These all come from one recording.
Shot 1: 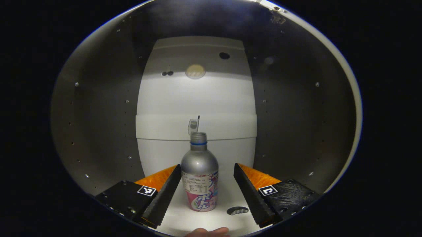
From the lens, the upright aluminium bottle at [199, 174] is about five inches away.
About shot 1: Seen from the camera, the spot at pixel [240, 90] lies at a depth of twelve inches.
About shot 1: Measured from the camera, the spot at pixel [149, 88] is ten inches away.
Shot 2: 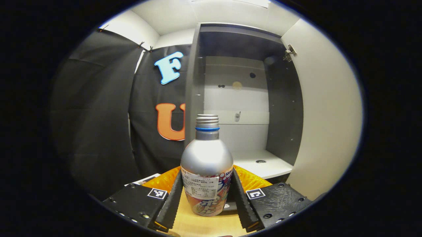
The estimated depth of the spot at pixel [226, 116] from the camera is twenty inches.
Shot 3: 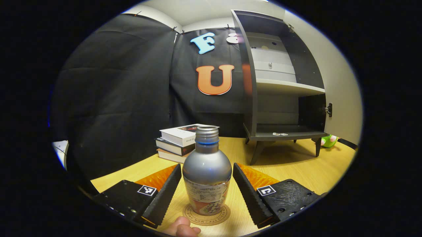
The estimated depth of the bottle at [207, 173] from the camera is four inches.
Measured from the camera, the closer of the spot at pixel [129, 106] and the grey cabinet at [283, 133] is the grey cabinet at [283, 133].
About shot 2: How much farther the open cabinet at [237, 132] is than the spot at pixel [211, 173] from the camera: seventeen inches.
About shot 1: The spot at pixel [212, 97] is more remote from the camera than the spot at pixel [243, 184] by seven inches.
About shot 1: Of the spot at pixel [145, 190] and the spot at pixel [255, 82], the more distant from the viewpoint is the spot at pixel [255, 82].
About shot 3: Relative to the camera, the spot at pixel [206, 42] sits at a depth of thirty-one inches.
